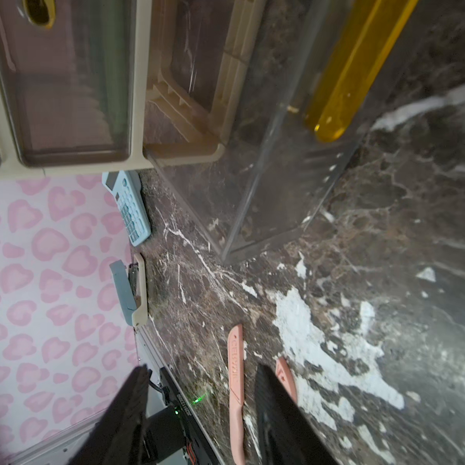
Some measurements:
Is the yellow handle at (378, 18) to the gripper's left or to its right? Format: JSON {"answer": "right"}
On the wrist camera, does the arm need to shift up or down to be pointed dead at the yellow handle at (378, 18)? Format: JSON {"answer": "up"}
If the hand keeps moving straight where it points, how far until the fingertips are level with the yellow handle at (378, 18)? I need it in mm. Format: JSON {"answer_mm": 27}
